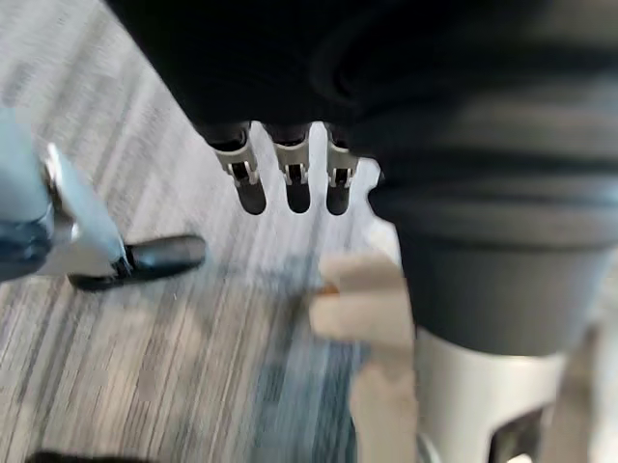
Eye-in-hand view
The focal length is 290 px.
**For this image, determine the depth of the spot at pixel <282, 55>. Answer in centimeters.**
About 6.2cm from the camera.

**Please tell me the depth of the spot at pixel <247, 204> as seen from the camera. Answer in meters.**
0.170m from the camera.

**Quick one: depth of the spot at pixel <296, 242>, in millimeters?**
About 562mm.

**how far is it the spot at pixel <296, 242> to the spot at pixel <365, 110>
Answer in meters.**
It comes to 0.502m.

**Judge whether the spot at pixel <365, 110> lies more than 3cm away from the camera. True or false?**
True

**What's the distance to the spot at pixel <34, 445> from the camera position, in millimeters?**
I'd estimate 413mm.

